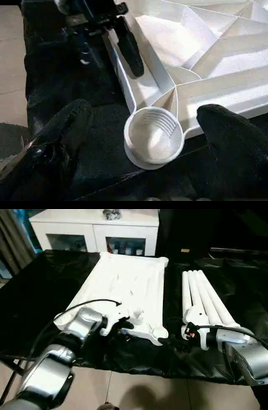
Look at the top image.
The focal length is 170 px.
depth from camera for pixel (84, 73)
From the lens, pixel (84, 73) is about 0.263 m away.
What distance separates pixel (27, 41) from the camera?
The z-distance from the camera to pixel (27, 41) is 0.292 m.
